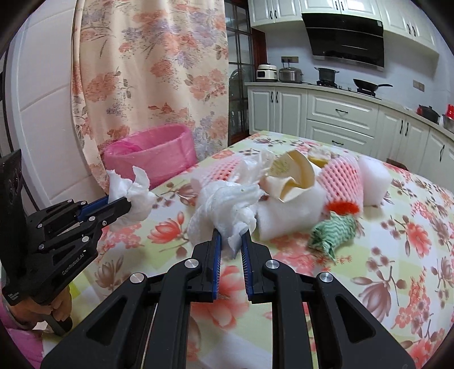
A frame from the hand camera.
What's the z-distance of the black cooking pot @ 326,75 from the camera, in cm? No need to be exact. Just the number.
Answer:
134
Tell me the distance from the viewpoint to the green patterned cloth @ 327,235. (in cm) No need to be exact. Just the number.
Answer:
17
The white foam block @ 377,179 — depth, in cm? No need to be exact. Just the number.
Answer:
21
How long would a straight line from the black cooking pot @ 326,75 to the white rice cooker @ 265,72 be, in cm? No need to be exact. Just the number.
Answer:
73
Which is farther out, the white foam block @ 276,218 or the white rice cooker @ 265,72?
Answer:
white rice cooker
